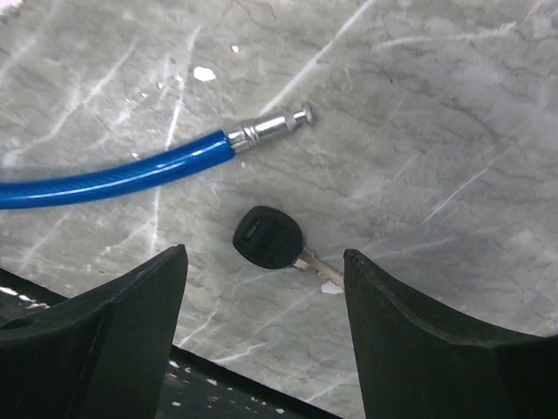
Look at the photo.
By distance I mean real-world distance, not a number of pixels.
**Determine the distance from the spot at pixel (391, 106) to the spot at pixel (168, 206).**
10.2 centimetres

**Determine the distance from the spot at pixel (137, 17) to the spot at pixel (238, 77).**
4.3 centimetres

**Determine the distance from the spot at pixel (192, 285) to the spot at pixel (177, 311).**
4.6 centimetres

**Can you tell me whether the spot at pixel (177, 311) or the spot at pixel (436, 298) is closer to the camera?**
the spot at pixel (177, 311)

